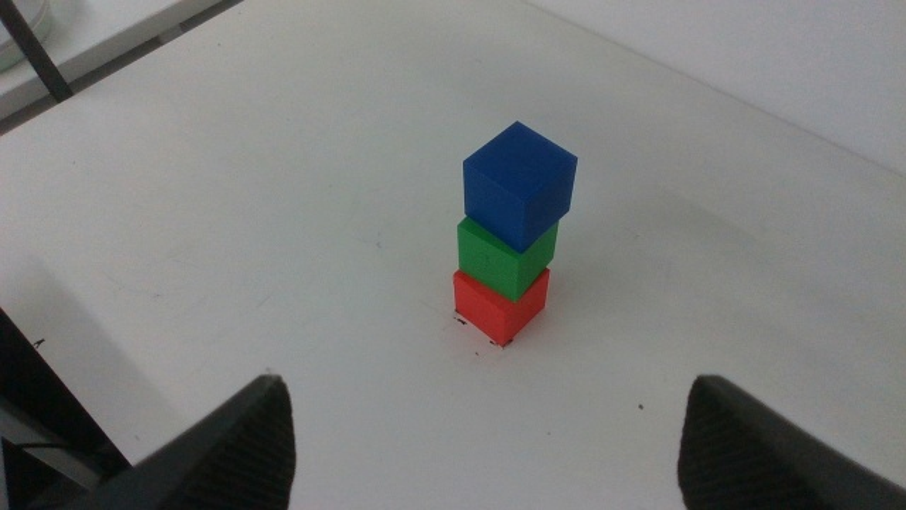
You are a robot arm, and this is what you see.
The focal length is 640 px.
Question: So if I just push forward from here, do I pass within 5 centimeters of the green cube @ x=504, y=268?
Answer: no

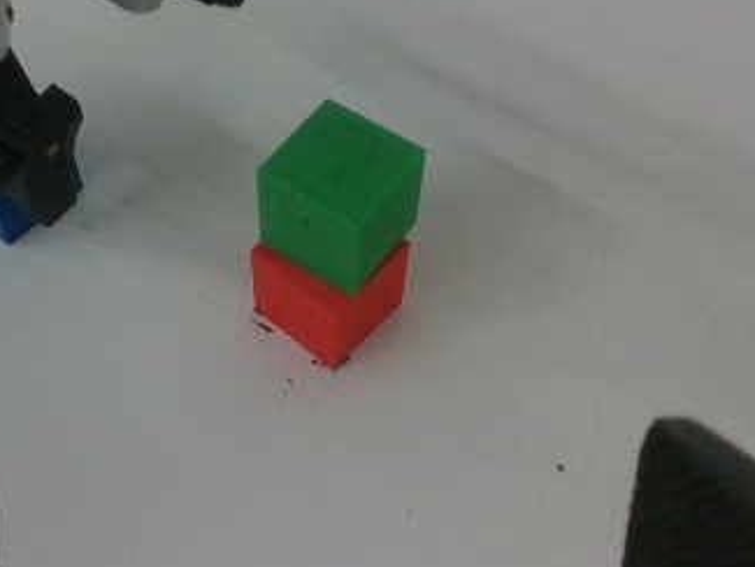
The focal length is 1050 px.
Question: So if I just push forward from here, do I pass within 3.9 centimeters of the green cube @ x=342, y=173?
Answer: no

